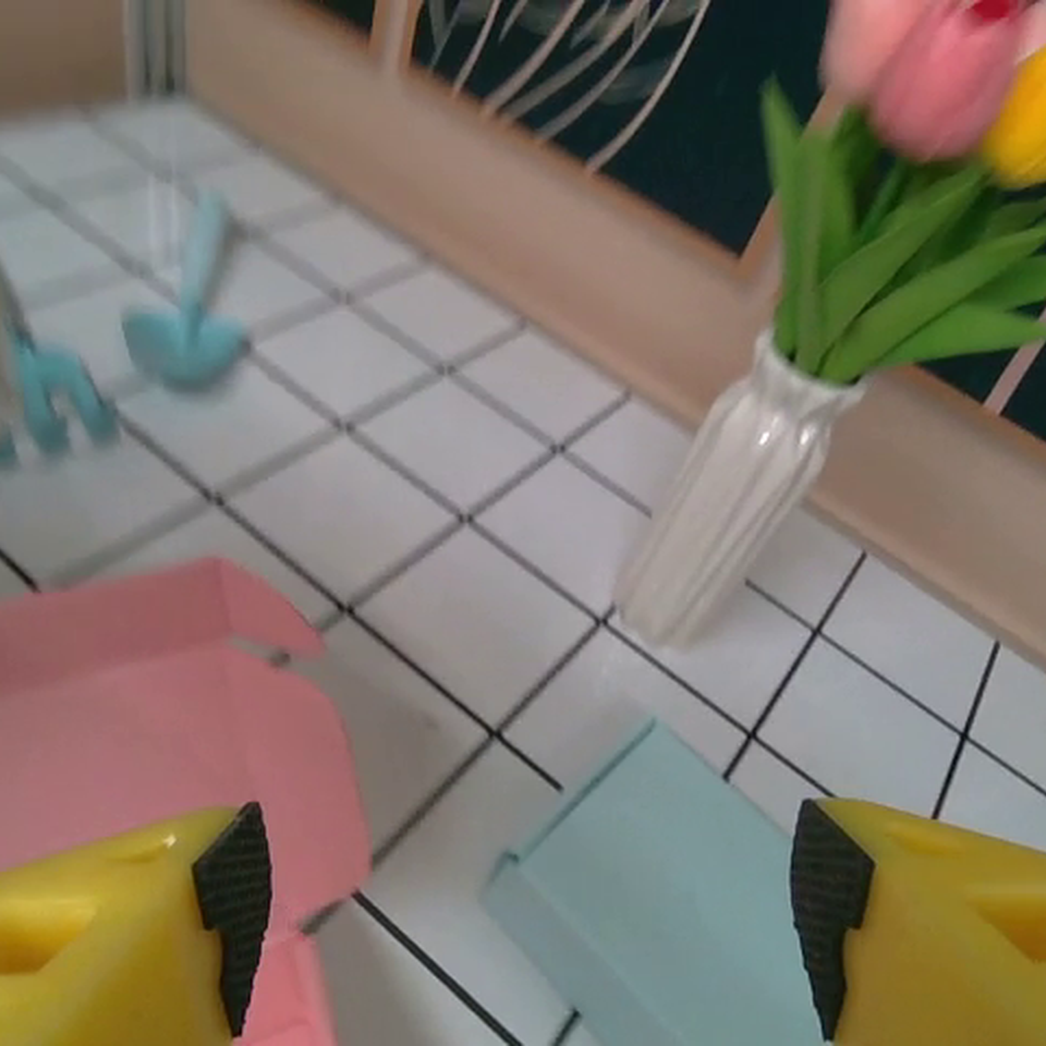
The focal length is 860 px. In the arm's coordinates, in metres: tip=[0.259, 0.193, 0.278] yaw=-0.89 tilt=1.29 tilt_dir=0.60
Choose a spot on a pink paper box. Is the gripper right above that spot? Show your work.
Pink paper box: at (88, 713)
Going straight down, the gripper lands: below the picture
Error right in the picture ≈ -0.092 m
Error up in the picture ≈ 0.104 m
Picture right, in the arm's axes = (cos(yaw), sin(yaw)) = (cos(-0.89), sin(-0.89)) = (0.629, -0.777)
Picture up, in the arm's axes = (-sin(yaw), cos(yaw)) = (0.777, 0.629)
Move = error right * picture right + error up * picture up = -0.092 * (0.629, -0.777) + 0.104 * (0.777, 0.629) = (0.023, 0.137) m
New position = tip + move = (0.259, 0.193) + (0.023, 0.137) = (0.282, 0.330) m
Distance to move = sqrt(0.023^2 + 0.137^2) = 0.139 m
Lined up (within 0.02 m)? 0.139 >= 0.02, so no
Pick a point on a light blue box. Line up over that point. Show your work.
Light blue box: at (646, 898)
Going straight down, the gripper lands: below the picture
Error right in the picture ≈ 0.111 m
Error up in the picture ≈ 0.099 m
Picture right, in the arm's axes = (cos(yaw), sin(yaw)) = (cos(-0.89), sin(-0.89)) = (0.629, -0.777)
Picture up, in the arm's axes = (-sin(yaw), cos(yaw)) = (0.777, 0.629)
Move = error right * picture right + error up * picture up = 0.111 * (0.629, -0.777) + 0.099 * (0.777, 0.629) = (0.147, -0.024) m
New position = tip + move = (0.259, 0.193) + (0.147, -0.024) = (0.406, 0.169) m
Distance to move = sqrt(0.147^2 + (-0.024)^2) = 0.149 m
Lined up already (within 0.02 m)? 0.149 >= 0.02, so no
